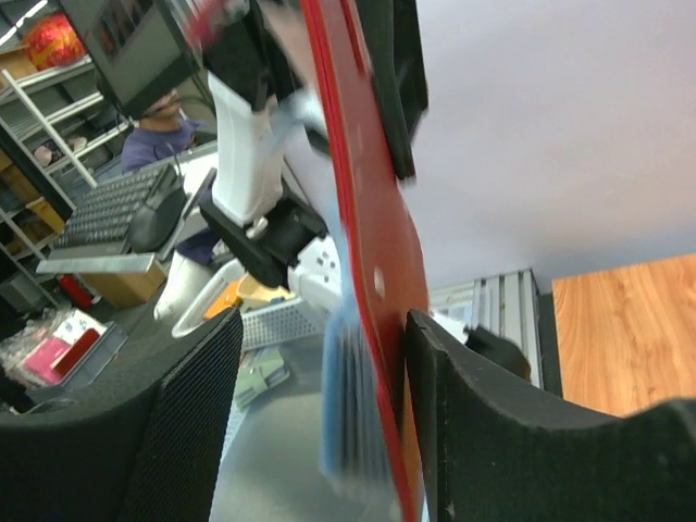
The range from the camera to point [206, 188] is 22.1 in.
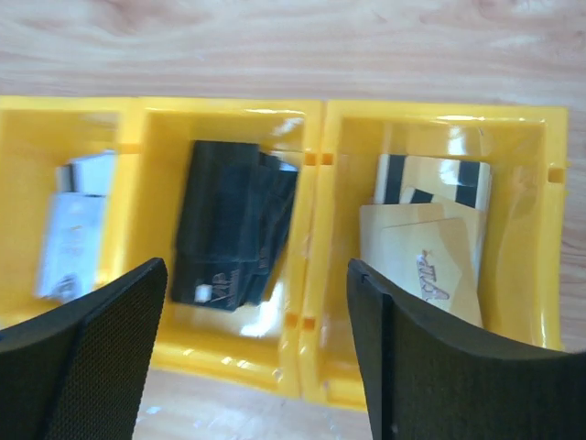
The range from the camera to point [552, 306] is 7.4 in.
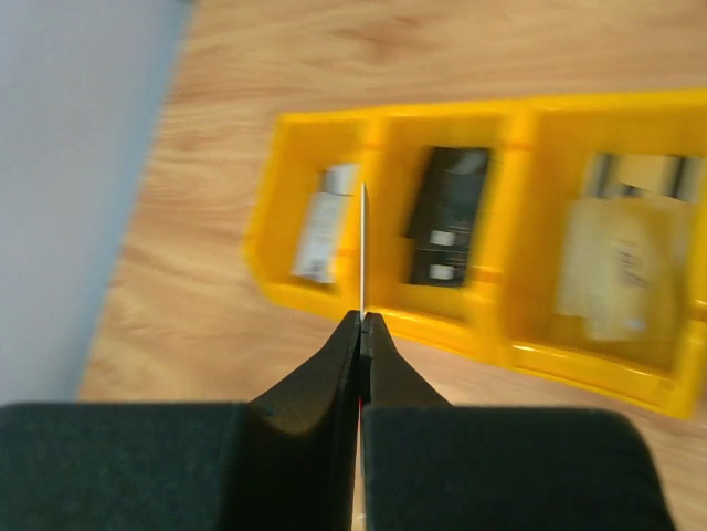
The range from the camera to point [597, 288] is 12.3 in.
